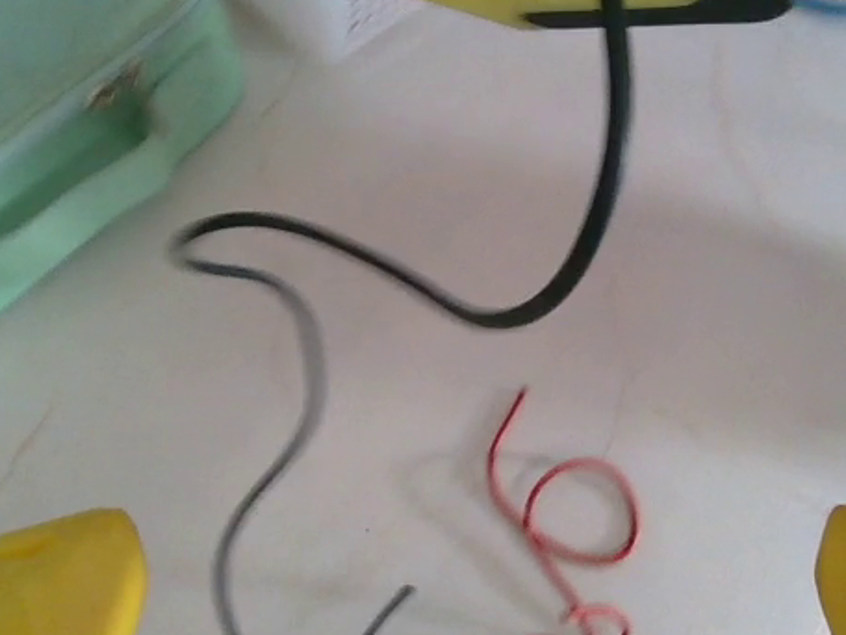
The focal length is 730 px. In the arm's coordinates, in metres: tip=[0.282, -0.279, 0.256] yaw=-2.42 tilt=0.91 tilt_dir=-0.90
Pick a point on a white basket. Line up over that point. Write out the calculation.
White basket: pixel (327, 12)
Spot straight below the gripper: (439, 608)
Offset right in the image ≈ -0.059 m
Offset up in the image ≈ 0.257 m
Image right, in the arm's axes = (cos(yaw), sin(yaw)) = (cos(-2.42), sin(-2.42)) = (-0.751, -0.661)
Image up, in the arm's axes = (-sin(yaw), cos(yaw)) = (0.661, -0.751)
Move = offset right × image right + offset up × image up = -0.059 × (-0.751, -0.661) + 0.257 × (0.661, -0.751) = (0.214, -0.154) m
Goal = tip + move = (0.282, -0.279) + (0.214, -0.154) = (0.496, -0.433) m
Distance to move = √(0.214² + (-0.154)²) = 0.264 m
Lined up before the move (within 0.02 m)? 0.264 ≥ 0.02, so no
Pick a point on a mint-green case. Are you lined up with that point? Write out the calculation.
Mint-green case: pixel (54, 58)
Spot straight below the gripper: (439, 608)
Offset right in the image ≈ -0.166 m
Offset up in the image ≈ 0.206 m
Image right, in the arm's axes = (cos(yaw), sin(yaw)) = (cos(-2.42), sin(-2.42)) = (-0.751, -0.661)
Image up, in the arm's axes = (-sin(yaw), cos(yaw)) = (0.661, -0.751)
Move = offset right × image right + offset up × image up = -0.166 × (-0.751, -0.661) + 0.206 × (0.661, -0.751) = (0.261, -0.045) m
Goal = tip + move = (0.282, -0.279) + (0.261, -0.045) = (0.543, -0.324) m
Distance to move = √(0.261² + (-0.045)²) = 0.265 m
Lined up (within 0.02 m)? 0.265 ≥ 0.02, so no
